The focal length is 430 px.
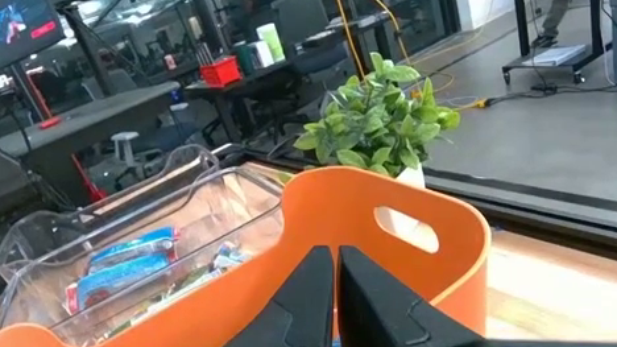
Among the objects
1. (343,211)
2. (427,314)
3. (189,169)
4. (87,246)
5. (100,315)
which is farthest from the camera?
(189,169)

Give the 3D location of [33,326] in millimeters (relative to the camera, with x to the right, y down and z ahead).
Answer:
(-192, 107, 285)

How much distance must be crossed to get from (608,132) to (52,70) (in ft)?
9.97

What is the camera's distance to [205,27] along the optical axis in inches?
134.12

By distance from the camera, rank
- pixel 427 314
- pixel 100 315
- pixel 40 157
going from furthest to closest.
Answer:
pixel 40 157 → pixel 100 315 → pixel 427 314

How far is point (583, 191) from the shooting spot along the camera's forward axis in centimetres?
191.3

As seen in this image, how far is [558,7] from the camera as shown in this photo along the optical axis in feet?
10.20

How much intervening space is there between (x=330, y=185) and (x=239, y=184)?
323mm

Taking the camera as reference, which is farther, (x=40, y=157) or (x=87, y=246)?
(x=40, y=157)

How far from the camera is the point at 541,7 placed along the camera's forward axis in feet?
12.75

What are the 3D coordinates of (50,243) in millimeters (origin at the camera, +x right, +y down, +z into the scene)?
(-363, 98, 580)

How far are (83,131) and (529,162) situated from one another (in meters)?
2.08

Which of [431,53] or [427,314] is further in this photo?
[431,53]

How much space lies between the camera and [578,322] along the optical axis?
294mm

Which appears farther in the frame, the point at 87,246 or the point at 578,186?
the point at 578,186

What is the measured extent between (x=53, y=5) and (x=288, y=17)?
245.6 centimetres

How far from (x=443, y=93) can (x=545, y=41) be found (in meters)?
0.83

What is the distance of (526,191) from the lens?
78.91 inches

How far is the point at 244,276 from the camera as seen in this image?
0.35m

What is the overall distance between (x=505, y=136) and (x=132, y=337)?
2.65m

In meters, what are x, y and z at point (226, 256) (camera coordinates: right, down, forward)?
(-0.085, 0.085, 0.432)

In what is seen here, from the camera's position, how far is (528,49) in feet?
11.37

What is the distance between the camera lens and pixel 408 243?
28.2 centimetres
